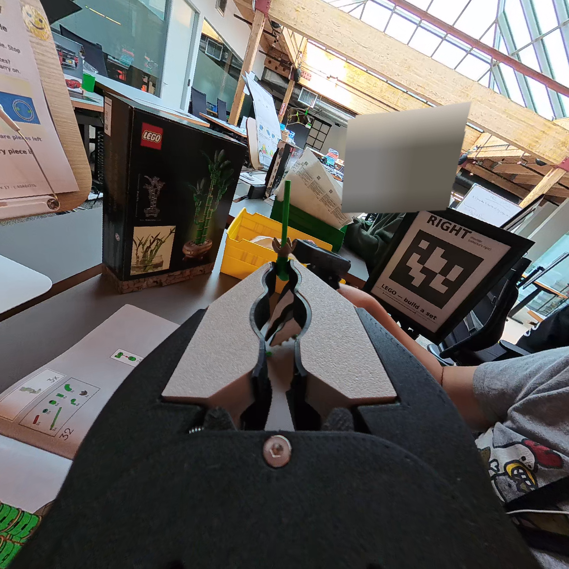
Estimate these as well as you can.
Does the spot at <410, 73> appear deeper in the image than the spot at <62, 344>? (Y/N)
Y

Work out how much farther the spot at <543, 542> lies from the camera than the spot at <42, 528> does. (Unit: cm)
approx. 19.7 cm

Could you estimate how far the spot at <529, 42> is from the camera? (Unit: cm)
approx. 444.9 cm

Nearer to camera: the spot at <455, 264>, or the spot at <260, 209>?
the spot at <455, 264>

Length of the straight line joining the spot at <410, 73> and the spot at <260, 209>? (Unit: cm)
approx. 629.4 cm

What's the as-the-crow-flies distance from the spot at <543, 542> to the spot at <529, 42>? (Unit: cm)
approx. 768.7 cm

Tell me the distance between the spot at <455, 264> and the spot at <62, 344>. (Unit: cm)
approx. 74.5 cm

